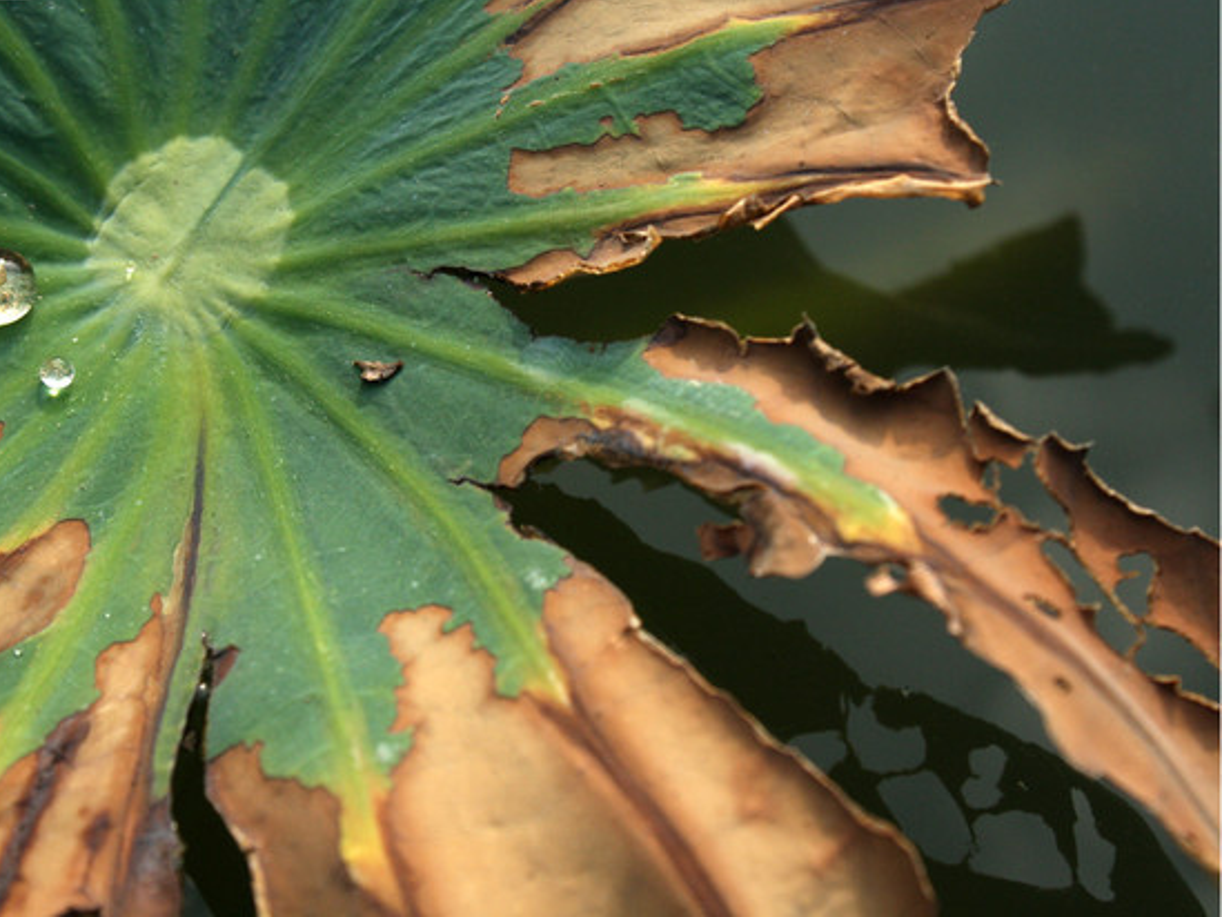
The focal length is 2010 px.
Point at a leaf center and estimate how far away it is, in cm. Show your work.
Position in the image: (192, 230)
Endpoints: (105, 279), (281, 181)
Span in the image = √((281 − 105)² + (279 − 181)²) = 201 px
Real span ≈ 3.1 cm
Depth = focal length × real span / span in the image = 2010 × 3.1 / 201 = 31.0 cm
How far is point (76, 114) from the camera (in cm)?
31.0
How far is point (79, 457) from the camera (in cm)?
29.3
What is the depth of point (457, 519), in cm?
28.4
